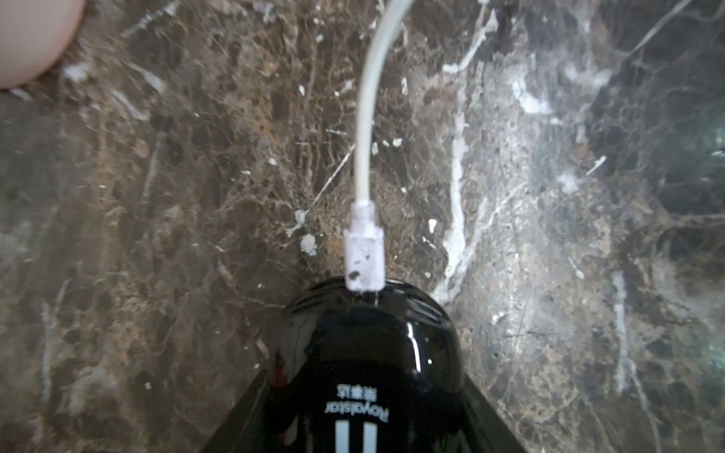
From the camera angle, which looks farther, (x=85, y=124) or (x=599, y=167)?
(x=85, y=124)

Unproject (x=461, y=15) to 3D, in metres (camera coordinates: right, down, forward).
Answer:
(0.044, -0.089, 0.122)

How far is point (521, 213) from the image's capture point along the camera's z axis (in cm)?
11.8

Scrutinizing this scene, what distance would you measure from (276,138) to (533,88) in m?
0.12

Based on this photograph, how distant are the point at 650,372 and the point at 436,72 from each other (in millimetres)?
151

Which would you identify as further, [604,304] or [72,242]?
[72,242]

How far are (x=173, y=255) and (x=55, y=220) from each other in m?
0.07

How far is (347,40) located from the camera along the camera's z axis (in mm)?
126

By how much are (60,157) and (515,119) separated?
22.6cm

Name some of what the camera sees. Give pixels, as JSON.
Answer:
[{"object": "stubby glossy-black electric shaver", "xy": [366, 364]}]

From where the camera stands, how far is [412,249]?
12.2 centimetres

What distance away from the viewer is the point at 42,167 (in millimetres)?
140

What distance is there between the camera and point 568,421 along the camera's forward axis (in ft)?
0.38

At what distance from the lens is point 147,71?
0.445ft

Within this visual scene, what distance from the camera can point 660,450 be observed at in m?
0.11

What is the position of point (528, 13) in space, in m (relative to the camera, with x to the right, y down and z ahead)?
(0.073, -0.088, 0.119)

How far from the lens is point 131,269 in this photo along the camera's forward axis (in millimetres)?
135
